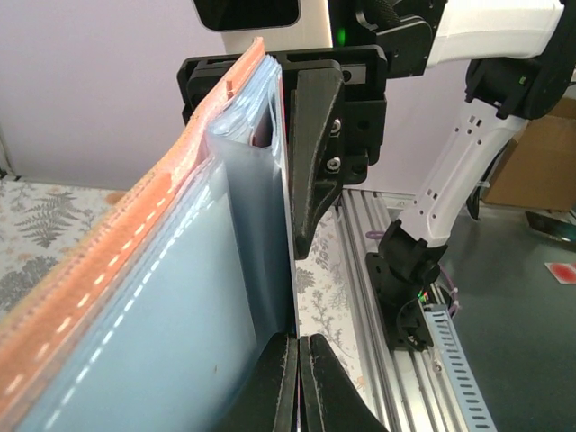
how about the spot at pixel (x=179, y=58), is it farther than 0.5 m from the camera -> Yes.
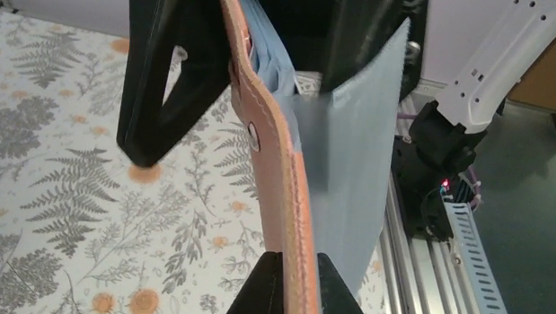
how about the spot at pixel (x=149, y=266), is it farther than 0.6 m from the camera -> No.
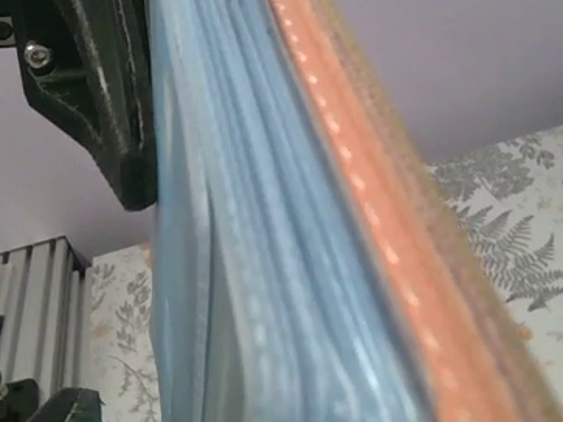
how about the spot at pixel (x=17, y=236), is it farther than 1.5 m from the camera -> No.
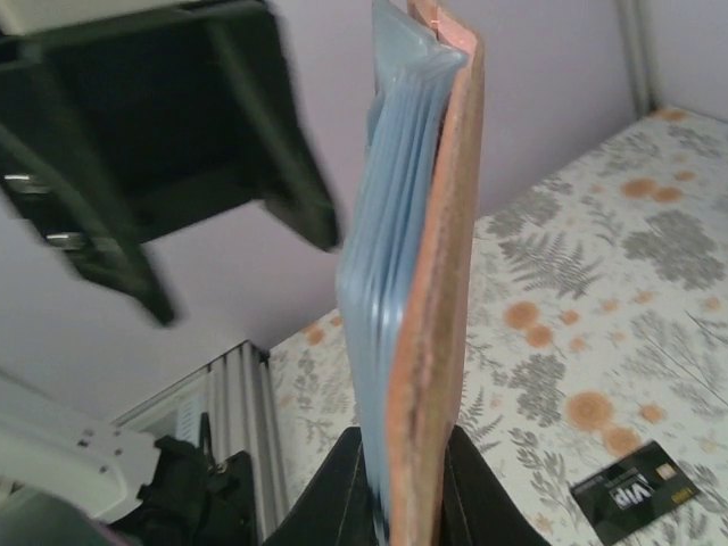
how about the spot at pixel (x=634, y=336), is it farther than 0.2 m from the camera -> Yes.
